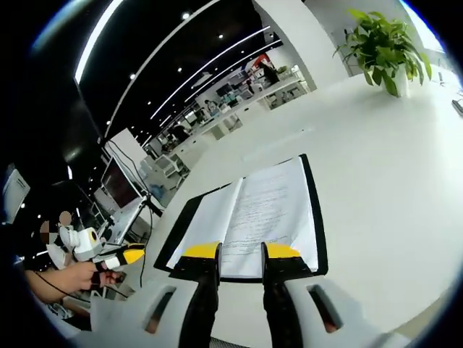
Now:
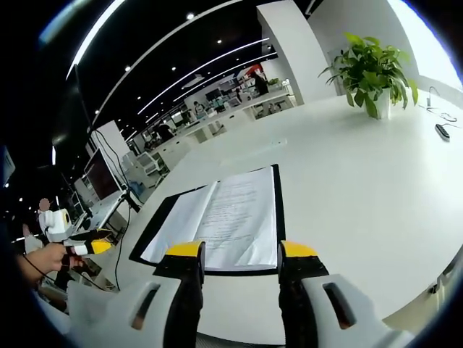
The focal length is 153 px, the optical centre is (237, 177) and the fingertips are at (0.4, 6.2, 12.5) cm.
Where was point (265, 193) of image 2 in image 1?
[297, 188]
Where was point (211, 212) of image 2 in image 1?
[240, 213]
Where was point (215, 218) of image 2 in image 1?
[245, 219]
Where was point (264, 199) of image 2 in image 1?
[297, 194]
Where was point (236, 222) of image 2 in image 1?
[269, 222]
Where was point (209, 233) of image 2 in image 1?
[240, 236]
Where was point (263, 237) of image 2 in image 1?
[301, 237]
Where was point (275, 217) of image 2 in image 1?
[312, 213]
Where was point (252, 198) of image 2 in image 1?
[283, 194]
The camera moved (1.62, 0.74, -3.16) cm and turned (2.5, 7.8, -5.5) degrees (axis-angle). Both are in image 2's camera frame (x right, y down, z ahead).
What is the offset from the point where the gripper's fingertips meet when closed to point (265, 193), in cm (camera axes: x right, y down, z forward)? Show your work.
Match in image 1: (297, 188)
Lens distortion: small
With the camera's turn undone = (297, 188) rotated by (-2.5, -7.8, 5.5) degrees = (273, 199)
Shift in x = 273 − 265 = 8 px, too small to triangulate
Depth ≈ 35.0 cm
Right of the camera ≈ 6.4 cm
Down from the camera ≈ 3.9 cm
From the fingertips = (right, down, depth) − fingertips = (6.4, 3.9, 35.0) − (0.4, 6.2, 12.5) = (6.0, -2.3, 22.5) cm
Between the fingers? no
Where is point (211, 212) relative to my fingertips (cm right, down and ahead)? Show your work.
Match in image 1: (240, 213)
Lens distortion: small
With the camera's turn undone = (240, 213) rotated by (-2.5, -7.8, 5.5) degrees = (215, 220)
Shift in y = 220 − 212 = 8 px, too small to triangulate
Depth ≈ 37.4 cm
Right of the camera ≈ -6.5 cm
Down from the camera ≈ 9.0 cm
From the fingertips = (right, down, depth) − fingertips = (-6.5, 9.0, 37.4) − (0.4, 6.2, 12.5) = (-6.9, 2.8, 24.9) cm
Between the fingers? no
